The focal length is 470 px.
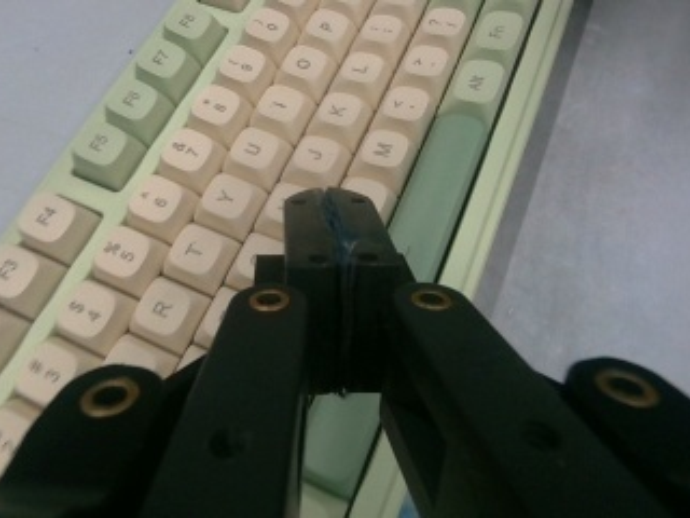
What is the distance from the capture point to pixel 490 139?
15.6 centimetres

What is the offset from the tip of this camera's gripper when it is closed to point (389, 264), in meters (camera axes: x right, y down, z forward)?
(0.014, 0.005, -0.021)

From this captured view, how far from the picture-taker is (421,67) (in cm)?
15.7

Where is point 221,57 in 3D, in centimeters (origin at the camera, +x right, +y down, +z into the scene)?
(-4.5, -7.3, 16.5)

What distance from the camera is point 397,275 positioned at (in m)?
0.087

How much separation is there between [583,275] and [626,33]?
0.112 metres

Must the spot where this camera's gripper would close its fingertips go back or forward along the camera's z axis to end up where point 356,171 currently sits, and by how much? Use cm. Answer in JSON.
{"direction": "forward", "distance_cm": 3.7}

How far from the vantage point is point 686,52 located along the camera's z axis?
19.3cm

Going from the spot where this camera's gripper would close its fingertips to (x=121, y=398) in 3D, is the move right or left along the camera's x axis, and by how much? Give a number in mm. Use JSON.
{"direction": "left", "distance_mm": 25}

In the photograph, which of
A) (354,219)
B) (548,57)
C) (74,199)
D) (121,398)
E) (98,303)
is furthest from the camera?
(548,57)

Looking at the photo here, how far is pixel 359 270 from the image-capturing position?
85 mm

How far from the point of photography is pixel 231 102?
15.0 cm

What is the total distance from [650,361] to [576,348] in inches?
0.78

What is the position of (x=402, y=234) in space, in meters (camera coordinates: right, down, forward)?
(0.016, -0.007, 0.134)

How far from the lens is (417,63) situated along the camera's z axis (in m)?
0.158

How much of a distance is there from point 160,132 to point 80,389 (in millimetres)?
115

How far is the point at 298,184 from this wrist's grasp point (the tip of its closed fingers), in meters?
0.040

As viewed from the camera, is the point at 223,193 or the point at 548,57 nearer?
the point at 223,193

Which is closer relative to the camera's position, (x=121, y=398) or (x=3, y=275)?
(x=121, y=398)

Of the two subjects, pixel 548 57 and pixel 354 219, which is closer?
pixel 354 219

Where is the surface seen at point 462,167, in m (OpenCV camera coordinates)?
(0.034, -0.027, 0.143)

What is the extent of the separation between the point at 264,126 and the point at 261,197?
2.6 centimetres

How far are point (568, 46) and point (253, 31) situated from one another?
0.419 ft

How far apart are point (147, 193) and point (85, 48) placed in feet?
0.433

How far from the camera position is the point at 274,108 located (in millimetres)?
151

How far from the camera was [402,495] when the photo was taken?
11.6cm

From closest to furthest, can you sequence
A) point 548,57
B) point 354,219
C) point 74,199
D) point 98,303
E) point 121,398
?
point 121,398 → point 354,219 → point 98,303 → point 74,199 → point 548,57
